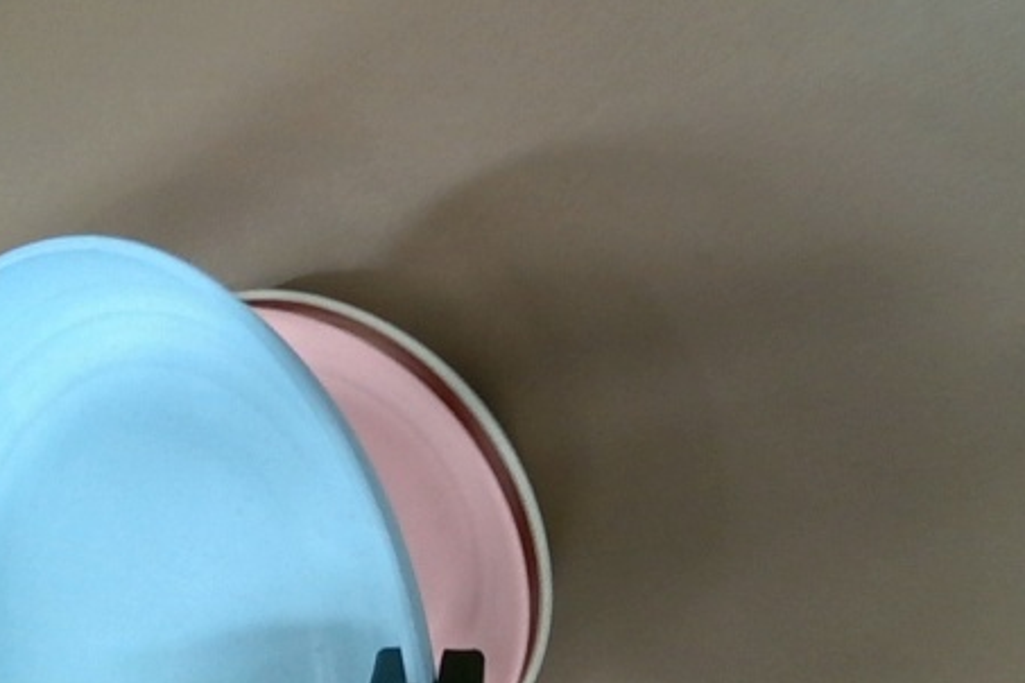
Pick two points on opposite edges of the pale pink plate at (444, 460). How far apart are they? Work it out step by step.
True size ≈ 14.1 cm
Opposite edges: (339, 302), (538, 667)
Apparent size = √((538 - 339)² + (667 - 302)²) = 416 px
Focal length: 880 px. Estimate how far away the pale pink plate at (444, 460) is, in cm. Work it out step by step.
Distance = focal length × true size / apparent size = 880 × 14.1 / 416 = 29.8 cm
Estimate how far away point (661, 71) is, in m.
0.26
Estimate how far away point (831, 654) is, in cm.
28.1
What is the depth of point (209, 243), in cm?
33.4
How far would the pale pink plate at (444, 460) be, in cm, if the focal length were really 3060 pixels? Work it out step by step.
Distance = focal length × true size / apparent size = 3060 × 14.1 / 416 = 103.7 cm
